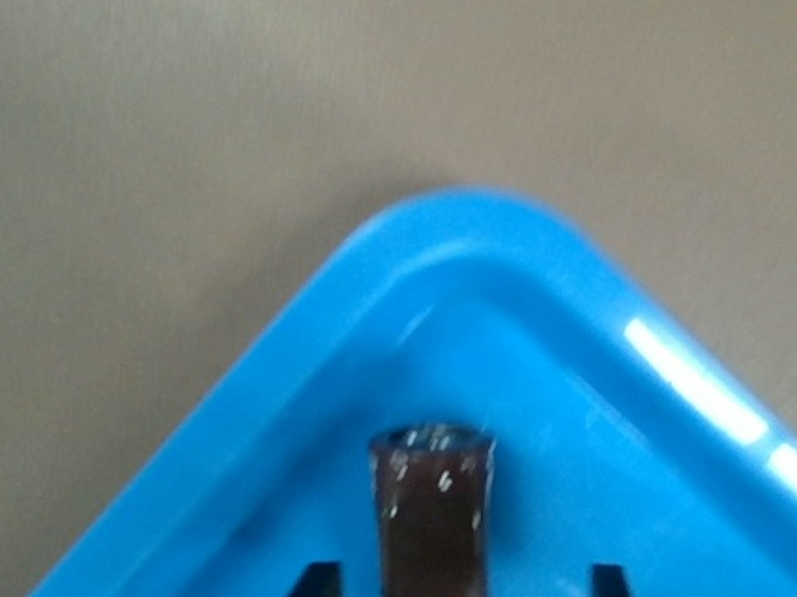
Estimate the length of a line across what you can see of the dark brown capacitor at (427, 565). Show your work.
Physical size ≈ 2.2 cm
Edges: (380, 565), (485, 565)
Size in the image = 485 - 380 = 105 px
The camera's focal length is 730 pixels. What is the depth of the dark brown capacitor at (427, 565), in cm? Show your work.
Depth = focal length × physical size / size in the image = 730 × 2.2 / 105 = 15.3 cm
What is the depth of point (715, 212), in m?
0.186
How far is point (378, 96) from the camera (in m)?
0.176
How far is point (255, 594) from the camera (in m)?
0.180
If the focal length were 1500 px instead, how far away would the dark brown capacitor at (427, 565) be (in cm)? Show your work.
Depth = focal length × physical size / size in the image = 1500 × 2.2 / 105 = 31.4 cm
